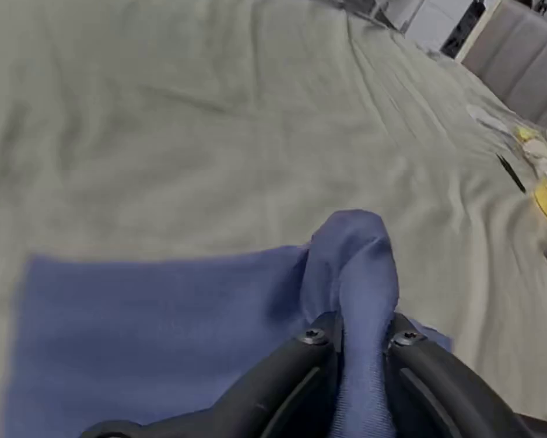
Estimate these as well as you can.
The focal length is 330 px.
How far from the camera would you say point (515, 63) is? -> Roughly 800 mm
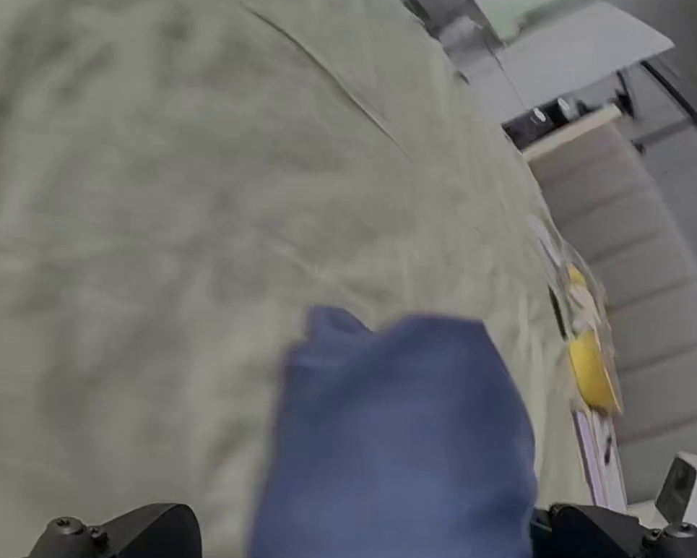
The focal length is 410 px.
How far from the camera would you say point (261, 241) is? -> Roughly 162 mm
